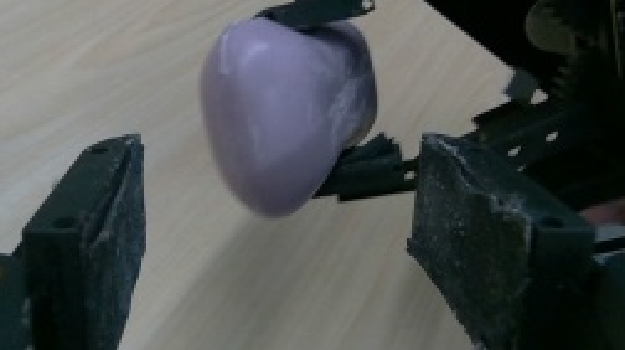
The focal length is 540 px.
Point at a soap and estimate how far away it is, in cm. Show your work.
Location: (283, 107)
Edge pixels: (287, 28), (287, 212)
Apparent size = 212 − 28 = 184 px
Physical size ≈ 4.8 cm
Depth = focal length × physical size ÷ apparent size = 540 × 4.8 ÷ 184 = 14.1 cm
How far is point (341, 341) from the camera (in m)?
0.24
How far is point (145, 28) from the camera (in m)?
0.31
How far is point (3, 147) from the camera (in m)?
0.24
